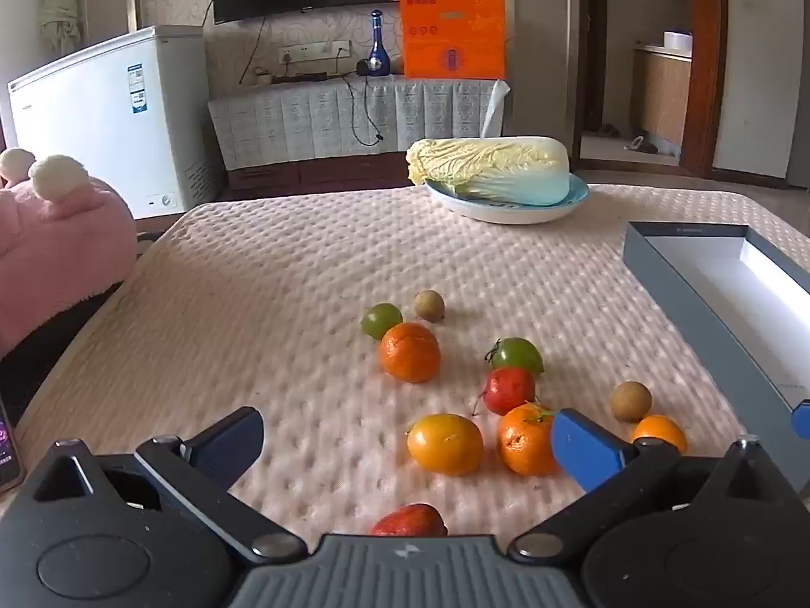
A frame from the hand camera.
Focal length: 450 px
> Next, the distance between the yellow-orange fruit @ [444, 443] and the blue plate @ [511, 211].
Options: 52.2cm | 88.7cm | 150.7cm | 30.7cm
30.7cm
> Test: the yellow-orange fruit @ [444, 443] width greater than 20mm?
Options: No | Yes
Yes
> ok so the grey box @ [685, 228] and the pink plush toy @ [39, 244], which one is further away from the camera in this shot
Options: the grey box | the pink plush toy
the grey box
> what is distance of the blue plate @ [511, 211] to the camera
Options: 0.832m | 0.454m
0.454m
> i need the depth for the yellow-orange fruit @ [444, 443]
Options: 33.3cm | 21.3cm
21.3cm
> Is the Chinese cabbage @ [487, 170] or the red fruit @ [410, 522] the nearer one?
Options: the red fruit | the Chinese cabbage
the red fruit
